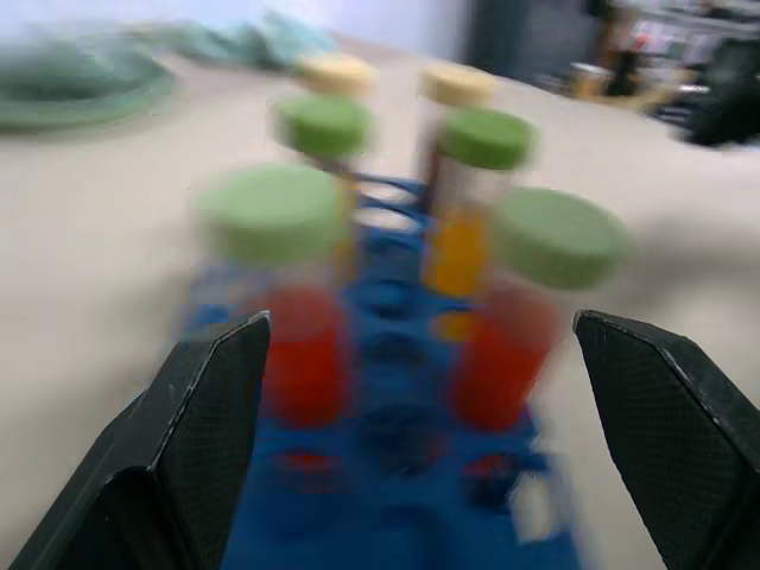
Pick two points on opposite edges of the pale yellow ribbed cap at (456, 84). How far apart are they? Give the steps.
True span ≈ 3.6 cm
Opposite edges: (422, 84), (495, 84)
Span in the image = 495 − 422 = 73 px
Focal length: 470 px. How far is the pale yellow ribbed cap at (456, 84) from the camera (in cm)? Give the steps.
Depth = focal length × true span ÷ span in the image = 470 × 3.6 ÷ 73 = 23.2 cm
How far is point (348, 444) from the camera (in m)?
0.146
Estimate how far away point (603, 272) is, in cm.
11.6
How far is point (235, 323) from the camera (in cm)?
8.7
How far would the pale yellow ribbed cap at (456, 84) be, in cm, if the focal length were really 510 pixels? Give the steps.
Depth = focal length × true span ÷ span in the image = 510 × 3.6 ÷ 73 = 25.2 cm
